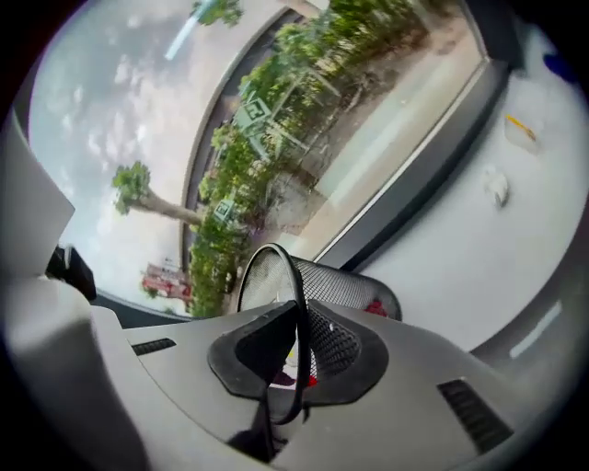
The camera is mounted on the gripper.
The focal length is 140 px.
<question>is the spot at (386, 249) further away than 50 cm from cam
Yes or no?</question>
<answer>No</answer>
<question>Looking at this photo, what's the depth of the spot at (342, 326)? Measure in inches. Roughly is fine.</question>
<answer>3 in, roughly.</answer>
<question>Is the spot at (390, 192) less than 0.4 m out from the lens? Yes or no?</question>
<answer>Yes</answer>
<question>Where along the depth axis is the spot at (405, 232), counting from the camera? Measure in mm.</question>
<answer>About 252 mm.</answer>
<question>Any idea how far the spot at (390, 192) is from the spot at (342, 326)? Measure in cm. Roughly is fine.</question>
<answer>29 cm or so.</answer>
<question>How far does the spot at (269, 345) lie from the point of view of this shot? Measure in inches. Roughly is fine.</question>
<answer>Around 3 in.</answer>
